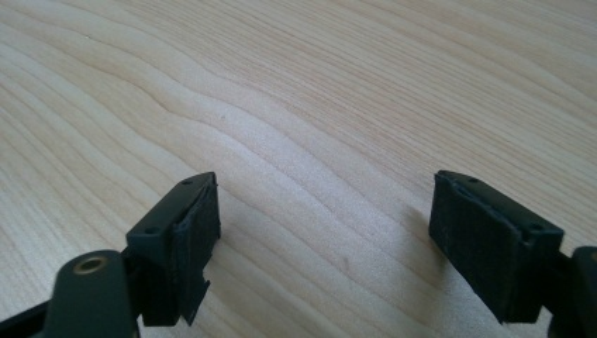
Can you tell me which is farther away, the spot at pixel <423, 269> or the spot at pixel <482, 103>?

Farther: the spot at pixel <482, 103>

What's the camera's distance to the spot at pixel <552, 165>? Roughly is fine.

I'd say 12 centimetres.

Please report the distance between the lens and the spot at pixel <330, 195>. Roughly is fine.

Estimated at 11 centimetres.

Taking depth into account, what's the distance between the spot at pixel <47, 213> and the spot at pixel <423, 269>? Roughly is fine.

About 13 centimetres, straight-line.

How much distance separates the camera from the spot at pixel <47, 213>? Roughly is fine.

Close to 11 centimetres.

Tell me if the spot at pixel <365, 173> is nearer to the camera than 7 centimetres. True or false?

false

